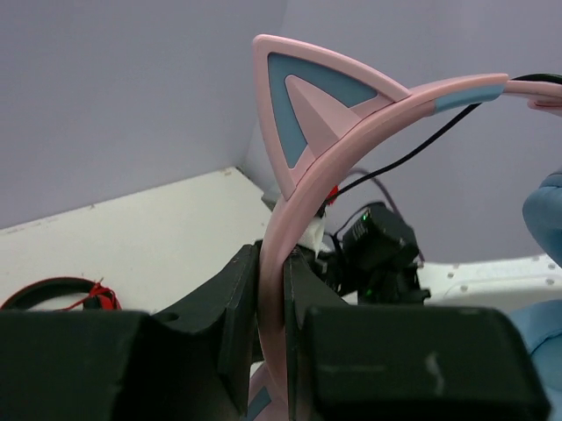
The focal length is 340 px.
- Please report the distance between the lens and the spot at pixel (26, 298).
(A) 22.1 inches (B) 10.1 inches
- A
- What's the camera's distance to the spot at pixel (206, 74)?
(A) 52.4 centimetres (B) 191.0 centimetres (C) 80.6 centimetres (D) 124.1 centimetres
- C
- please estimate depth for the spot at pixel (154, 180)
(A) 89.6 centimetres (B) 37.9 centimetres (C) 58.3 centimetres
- A
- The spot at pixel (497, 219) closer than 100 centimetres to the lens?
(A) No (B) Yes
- B
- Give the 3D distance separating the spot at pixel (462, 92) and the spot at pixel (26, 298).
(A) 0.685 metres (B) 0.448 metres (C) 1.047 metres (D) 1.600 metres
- A
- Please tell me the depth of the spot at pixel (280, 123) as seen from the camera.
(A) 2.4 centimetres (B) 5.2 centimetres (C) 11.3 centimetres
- C
